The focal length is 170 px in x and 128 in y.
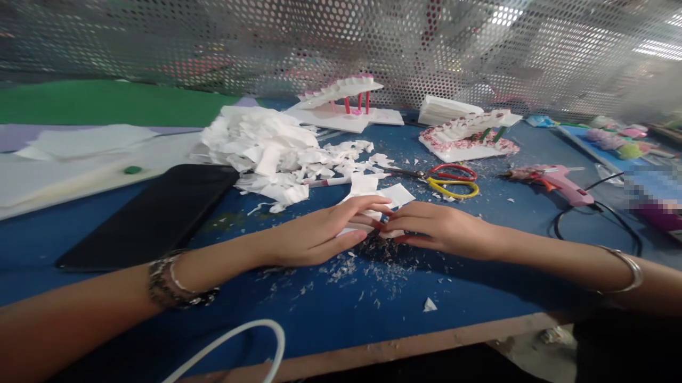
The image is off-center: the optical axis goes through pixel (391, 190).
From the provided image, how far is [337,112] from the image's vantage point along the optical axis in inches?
14.93

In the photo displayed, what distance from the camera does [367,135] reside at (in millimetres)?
365

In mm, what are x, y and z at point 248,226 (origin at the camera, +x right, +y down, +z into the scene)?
(-167, 56, 198)

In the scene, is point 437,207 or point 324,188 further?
point 324,188

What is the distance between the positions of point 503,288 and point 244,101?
2.171 feet

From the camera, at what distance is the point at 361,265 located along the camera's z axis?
0.184 m

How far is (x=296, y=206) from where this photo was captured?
22.3 centimetres

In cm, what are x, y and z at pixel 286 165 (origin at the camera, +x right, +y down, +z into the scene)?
(-15.1, -5.0, 24.6)

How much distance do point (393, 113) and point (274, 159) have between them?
0.323m

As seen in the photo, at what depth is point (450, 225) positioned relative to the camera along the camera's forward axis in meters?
0.149

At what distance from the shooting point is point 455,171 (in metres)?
0.321

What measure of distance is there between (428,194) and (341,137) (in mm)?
229

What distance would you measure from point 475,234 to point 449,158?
232 mm

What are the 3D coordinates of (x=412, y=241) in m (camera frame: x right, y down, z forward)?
(0.023, 0.072, 0.181)

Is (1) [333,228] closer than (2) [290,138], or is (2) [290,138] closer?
(1) [333,228]

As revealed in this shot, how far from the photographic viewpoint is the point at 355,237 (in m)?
0.148

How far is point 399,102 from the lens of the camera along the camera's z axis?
449 millimetres

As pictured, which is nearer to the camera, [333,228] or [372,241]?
[333,228]

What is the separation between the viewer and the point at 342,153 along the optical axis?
11.33 inches

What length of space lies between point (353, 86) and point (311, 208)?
0.323 metres

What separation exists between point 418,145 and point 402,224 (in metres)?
0.271

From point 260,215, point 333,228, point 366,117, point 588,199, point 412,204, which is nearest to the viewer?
point 333,228

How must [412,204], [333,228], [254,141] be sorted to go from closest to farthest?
1. [333,228]
2. [412,204]
3. [254,141]
